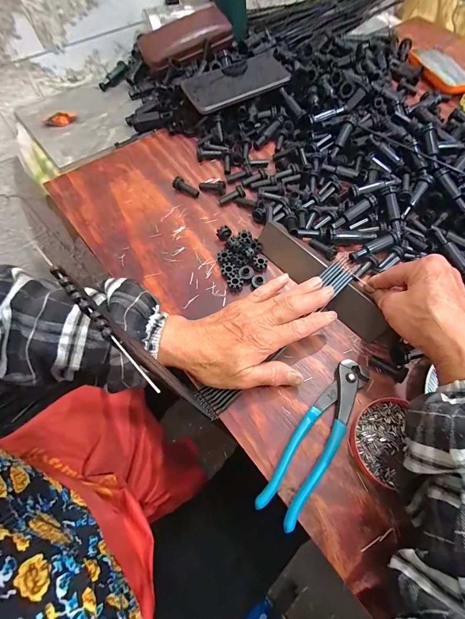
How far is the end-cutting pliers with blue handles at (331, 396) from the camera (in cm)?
28.5
